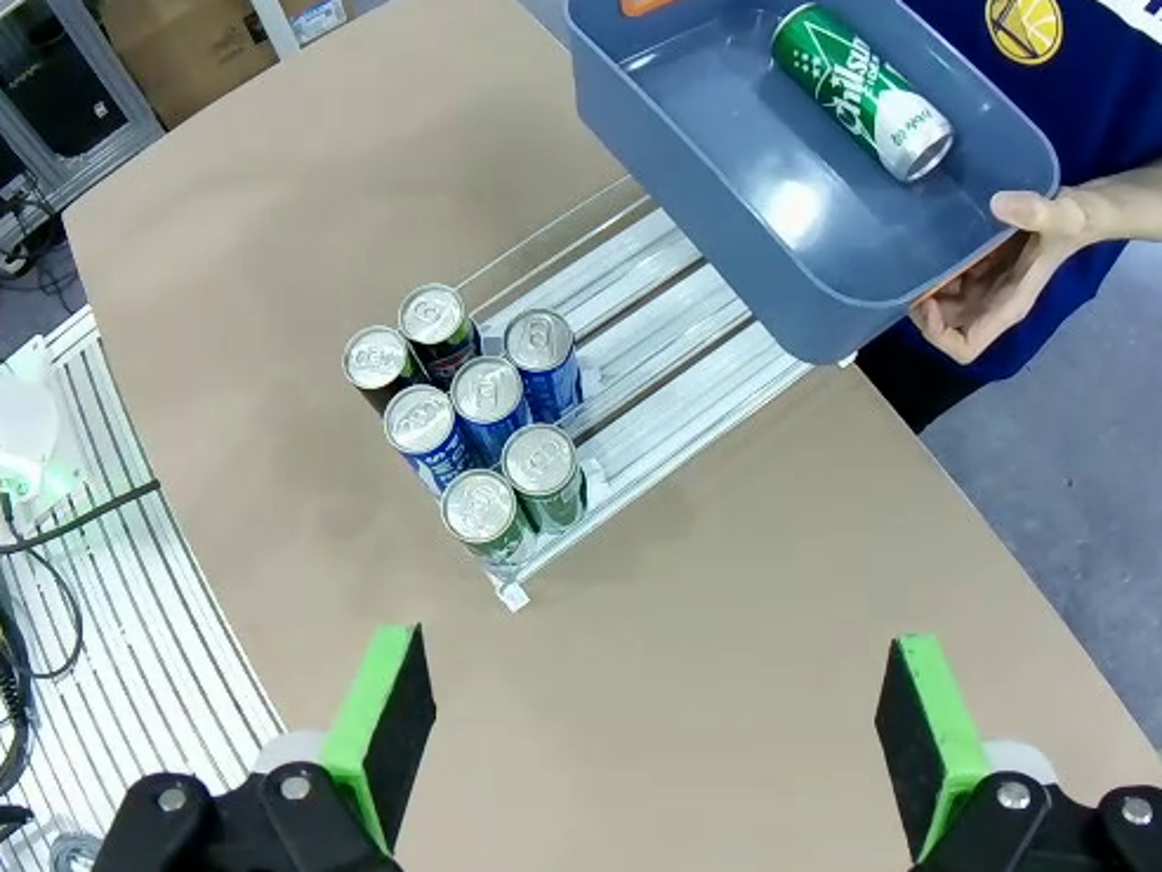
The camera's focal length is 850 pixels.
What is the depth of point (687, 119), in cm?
55.3
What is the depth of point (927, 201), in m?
0.530
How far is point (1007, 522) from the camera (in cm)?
163.5
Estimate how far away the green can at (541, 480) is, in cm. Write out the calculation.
Real size ≈ 4.7 cm
Edges: (517, 492), (578, 462)
Size in the image = √((578 - 517)² + (492 - 462)²) = 68 px
Distance from the camera = focal length × real size / size in the image = 850 × 4.7 / 68 = 58.8 cm
